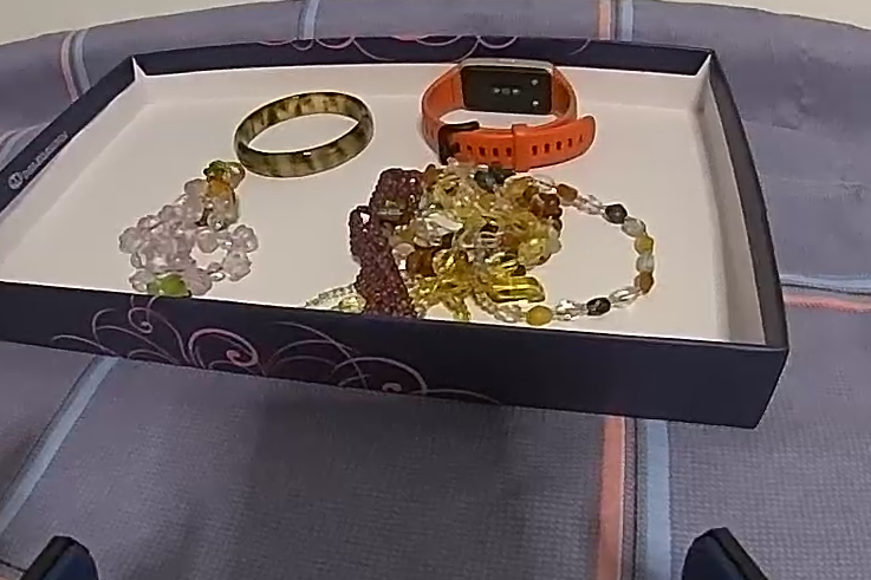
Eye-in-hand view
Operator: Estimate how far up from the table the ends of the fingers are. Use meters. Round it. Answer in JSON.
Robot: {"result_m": 0.04}
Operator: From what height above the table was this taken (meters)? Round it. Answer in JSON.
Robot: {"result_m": 0.15}
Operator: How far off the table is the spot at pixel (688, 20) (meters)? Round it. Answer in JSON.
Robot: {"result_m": 0.03}
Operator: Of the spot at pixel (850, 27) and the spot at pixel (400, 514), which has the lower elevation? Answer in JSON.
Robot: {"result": "spot at pixel (400, 514)"}
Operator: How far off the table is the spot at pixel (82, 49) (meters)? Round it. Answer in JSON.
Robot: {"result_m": 0.03}
